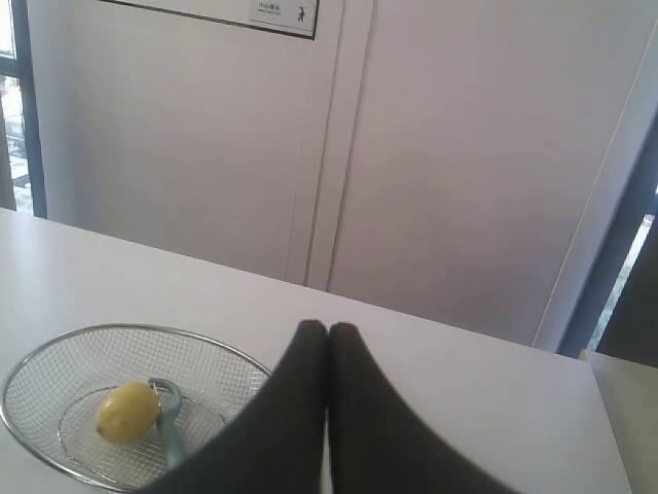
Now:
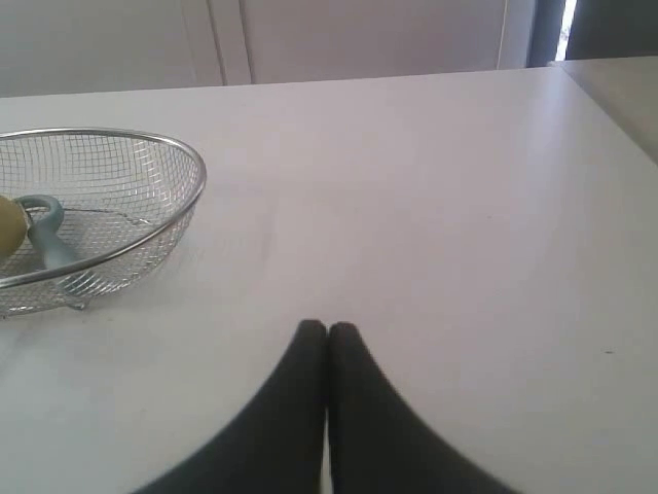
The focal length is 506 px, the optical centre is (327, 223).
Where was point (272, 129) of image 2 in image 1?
hidden
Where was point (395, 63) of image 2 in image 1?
[455, 283]
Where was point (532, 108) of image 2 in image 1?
[553, 402]
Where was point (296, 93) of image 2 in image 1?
[368, 312]
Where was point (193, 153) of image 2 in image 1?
hidden
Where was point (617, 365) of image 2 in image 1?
out of view
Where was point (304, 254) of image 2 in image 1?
out of view
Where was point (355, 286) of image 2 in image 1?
out of view
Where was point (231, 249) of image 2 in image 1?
hidden
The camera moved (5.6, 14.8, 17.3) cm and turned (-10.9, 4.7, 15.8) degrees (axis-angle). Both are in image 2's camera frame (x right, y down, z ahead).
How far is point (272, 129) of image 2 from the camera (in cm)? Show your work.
Match in image 1: hidden, so can't triangulate
Depth by eye ≈ 58.9 cm
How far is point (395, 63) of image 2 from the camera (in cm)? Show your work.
Match in image 1: (455, 283)
Lens distortion: small
Without the rotation = (455, 283) rotated by (10.9, -4.7, -15.8) degrees = (410, 156)
Parallax in y = 156 − 63 = 93 px
Pixels from centre = 156 − 223 = -67 px
Depth = (focal length × move down − pixels from centre × move ahead) / parallax = (506 × 14.8 − (-67) × 17.3) / 93 = (7488.8 − (-1159.1)) / 93 = 8647.9 / 93 = 93.0 cm
